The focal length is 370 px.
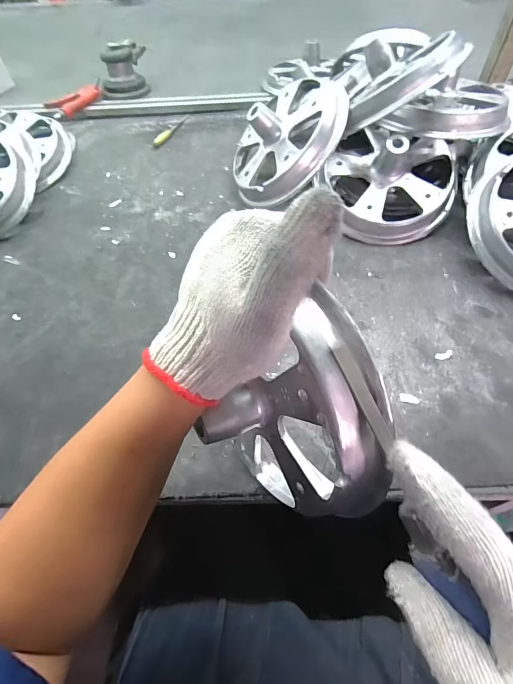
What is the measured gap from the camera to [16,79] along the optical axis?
0.95 metres

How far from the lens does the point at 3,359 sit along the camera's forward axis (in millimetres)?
460

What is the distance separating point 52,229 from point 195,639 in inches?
24.00

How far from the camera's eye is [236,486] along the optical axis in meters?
0.37

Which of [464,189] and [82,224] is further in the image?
[82,224]

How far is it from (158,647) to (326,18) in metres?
1.52

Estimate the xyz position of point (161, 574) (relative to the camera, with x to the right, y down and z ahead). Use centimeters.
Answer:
(-12.6, 30.8, 48.9)

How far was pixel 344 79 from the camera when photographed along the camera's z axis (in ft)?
1.86

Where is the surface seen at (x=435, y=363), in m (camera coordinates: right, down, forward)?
(0.211, 0.025, 0.427)

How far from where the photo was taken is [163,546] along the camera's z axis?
0.51 m

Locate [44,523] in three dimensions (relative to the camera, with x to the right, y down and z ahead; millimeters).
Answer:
(-135, 116, 236)

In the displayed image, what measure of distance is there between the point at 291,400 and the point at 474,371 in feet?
0.94

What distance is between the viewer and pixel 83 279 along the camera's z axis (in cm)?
53.0

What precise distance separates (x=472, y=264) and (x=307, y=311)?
0.40 m

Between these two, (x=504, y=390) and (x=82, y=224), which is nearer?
(x=504, y=390)

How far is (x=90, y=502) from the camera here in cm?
23.2

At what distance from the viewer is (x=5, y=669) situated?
0.22 m

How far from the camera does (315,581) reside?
43.7cm

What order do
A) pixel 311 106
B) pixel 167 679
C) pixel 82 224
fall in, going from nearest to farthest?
pixel 167 679 → pixel 311 106 → pixel 82 224

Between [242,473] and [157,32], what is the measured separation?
1.37 m

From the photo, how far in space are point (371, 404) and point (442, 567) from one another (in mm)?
86

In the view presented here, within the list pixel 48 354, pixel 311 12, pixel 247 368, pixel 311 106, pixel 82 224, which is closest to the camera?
pixel 247 368

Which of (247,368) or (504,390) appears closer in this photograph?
(247,368)
